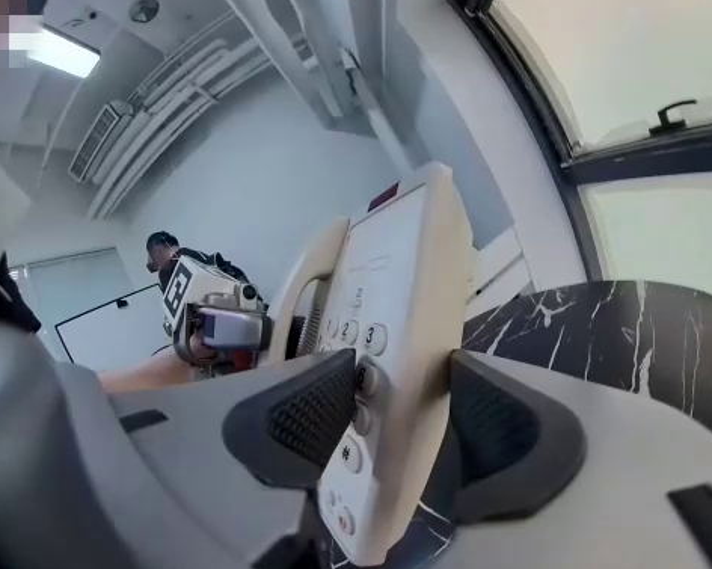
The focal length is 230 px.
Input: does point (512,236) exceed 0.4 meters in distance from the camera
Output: yes
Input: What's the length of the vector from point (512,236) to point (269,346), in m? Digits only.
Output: 0.802
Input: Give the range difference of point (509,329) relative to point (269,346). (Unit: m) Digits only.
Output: 0.302
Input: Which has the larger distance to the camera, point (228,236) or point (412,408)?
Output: point (228,236)
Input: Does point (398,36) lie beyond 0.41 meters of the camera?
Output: yes
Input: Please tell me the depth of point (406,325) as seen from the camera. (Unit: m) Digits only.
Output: 0.096
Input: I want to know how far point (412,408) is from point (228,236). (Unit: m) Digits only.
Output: 2.372
